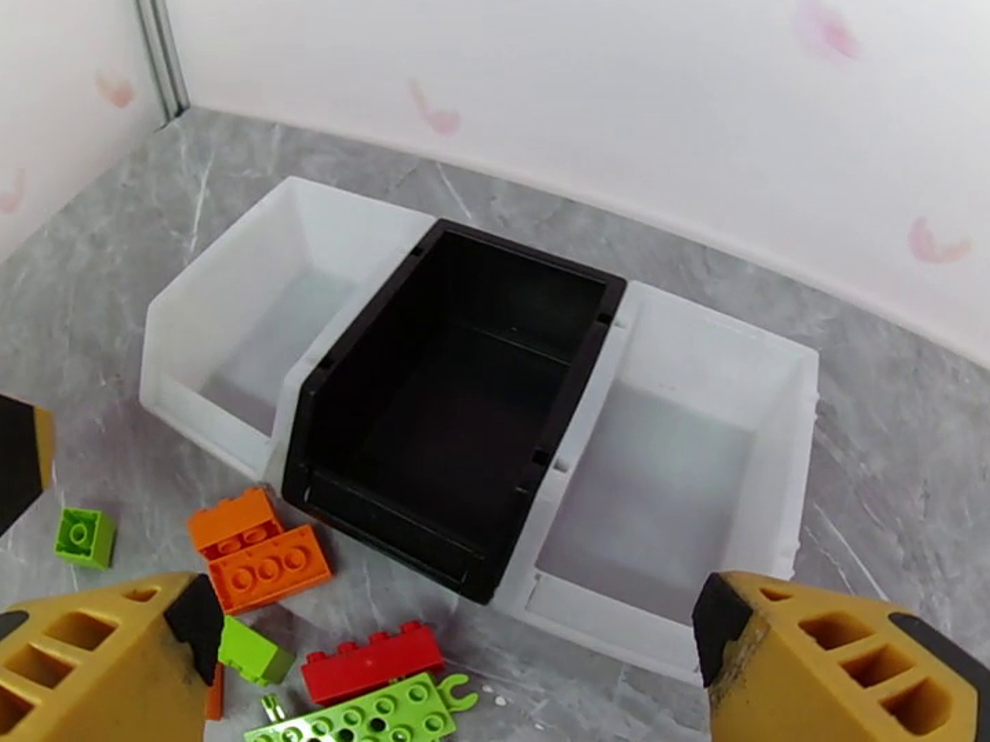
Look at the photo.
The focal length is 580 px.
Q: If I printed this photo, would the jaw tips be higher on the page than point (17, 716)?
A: Yes.
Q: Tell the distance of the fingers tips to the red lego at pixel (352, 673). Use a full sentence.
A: The separation between the fingertips and the red lego at pixel (352, 673) measures 17.6 centimeters.
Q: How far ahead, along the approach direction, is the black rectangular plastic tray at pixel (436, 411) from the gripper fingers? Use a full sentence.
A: Ignoring sideways offset, the black rectangular plastic tray is ahead of the fingertips along the gripper's pointing direction by 22.9 centimeters.
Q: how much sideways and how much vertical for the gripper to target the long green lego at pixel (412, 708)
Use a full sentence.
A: In its own frame, the gripper should go toward the long green lego at pixel (412, 708) by 2.0 centimeters to the left and 15.9 centimeters down.
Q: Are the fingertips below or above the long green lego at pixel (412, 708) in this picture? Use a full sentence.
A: The fingertips appear above the long green lego at pixel (412, 708) in the picture.
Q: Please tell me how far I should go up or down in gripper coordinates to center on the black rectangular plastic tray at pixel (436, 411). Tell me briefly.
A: Move the gripper 12.1 centimeters down.
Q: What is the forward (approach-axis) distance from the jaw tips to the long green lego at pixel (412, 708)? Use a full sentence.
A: Looking down the gripper's axis, the fingertips are behind the long green lego at pixel (412, 708) by 5.2 centimeters.
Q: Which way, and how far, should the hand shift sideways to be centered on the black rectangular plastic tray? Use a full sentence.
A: The arm's lateral step to align the jaws with the black rectangular plastic tray is 1.3 centimeters to the left.
